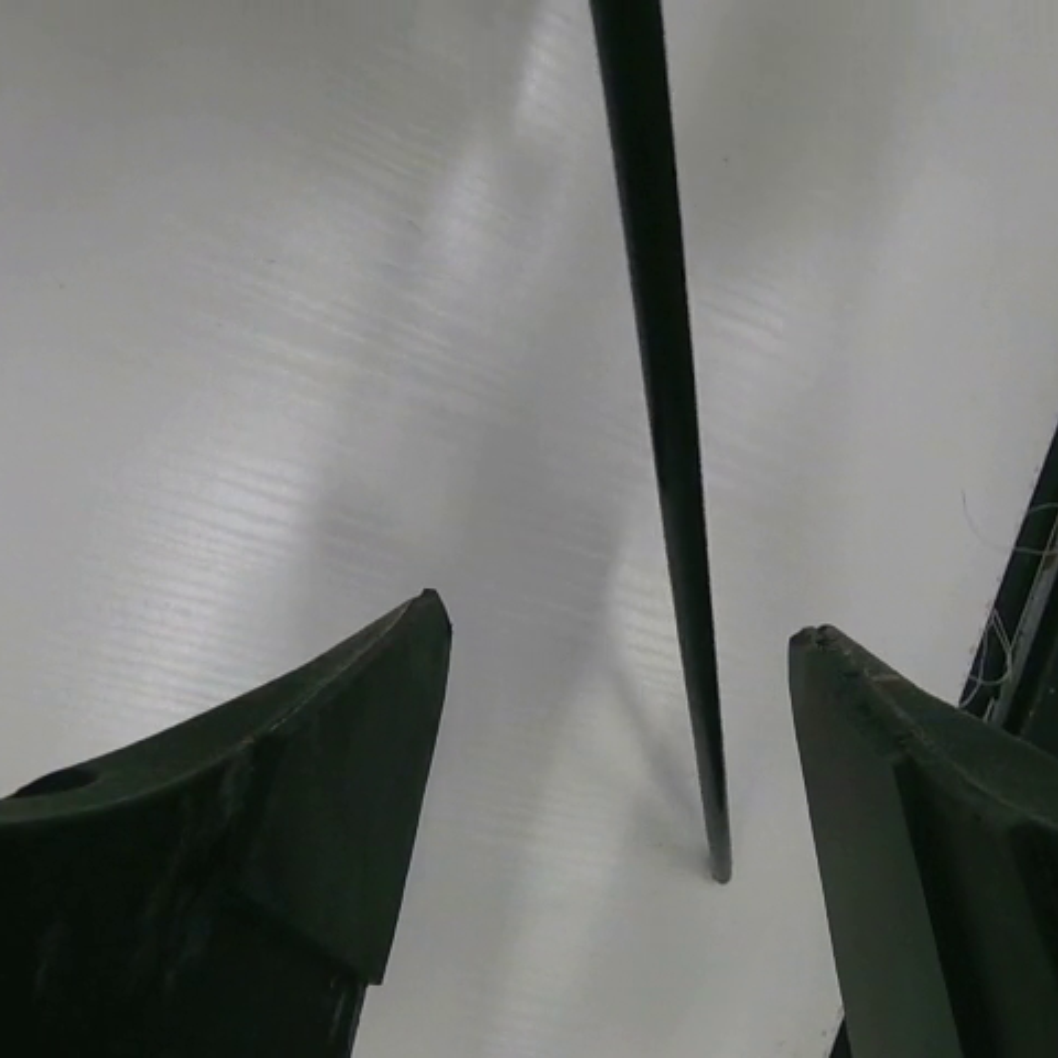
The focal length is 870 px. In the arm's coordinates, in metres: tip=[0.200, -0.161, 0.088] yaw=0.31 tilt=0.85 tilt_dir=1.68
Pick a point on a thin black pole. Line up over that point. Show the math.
Thin black pole: at (653, 148)
Going straight down, the gripper lands at: (558, 599)
Error right in the picture ≈ -0.008 m (measured parallel to the ground, though from here the point appears right of the landing spot)
Error up in the picture ≈ 0.058 m
Picture right, in the arm's axes = (cos(yaw), sin(yaw)) = (cos(0.31), sin(0.31)) = (0.952, 0.305)
Picture up, in the arm's axes = (-sin(yaw), cos(yaw)) = (-0.305, 0.952)
Move = error right · picture right + error up · picture up = -0.008 · (0.952, 0.305) + 0.058 · (-0.305, 0.952) = (-0.025, 0.053) m
Target = tip + move = (0.200, -0.161) + (-0.025, 0.053) = (0.175, -0.108) m
Distance to move = √((-0.025)² + 0.053²) = 0.059 m
Lined up to begin with (within 0.02 m)? 0.059 ≥ 0.02, so no
